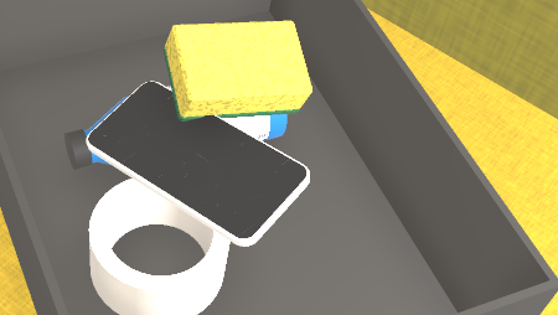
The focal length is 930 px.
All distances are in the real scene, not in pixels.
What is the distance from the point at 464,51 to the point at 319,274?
377mm

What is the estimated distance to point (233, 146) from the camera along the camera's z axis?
0.66 metres

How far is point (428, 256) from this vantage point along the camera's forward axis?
0.72m

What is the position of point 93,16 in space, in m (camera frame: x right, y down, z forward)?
(-0.159, -0.120, 0.792)

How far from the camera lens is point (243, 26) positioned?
0.69 m

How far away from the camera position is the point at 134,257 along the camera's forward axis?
694mm

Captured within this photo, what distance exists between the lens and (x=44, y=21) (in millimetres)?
771

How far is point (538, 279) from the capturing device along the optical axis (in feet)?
1.98

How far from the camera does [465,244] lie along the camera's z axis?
672 mm

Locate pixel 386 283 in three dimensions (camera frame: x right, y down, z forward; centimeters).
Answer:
(8.2, 9.6, 71.2)

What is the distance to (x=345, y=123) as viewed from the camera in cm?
79.8

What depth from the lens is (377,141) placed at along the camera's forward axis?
0.75 m

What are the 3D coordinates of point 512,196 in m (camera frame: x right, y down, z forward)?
(0.195, 0.033, 0.789)
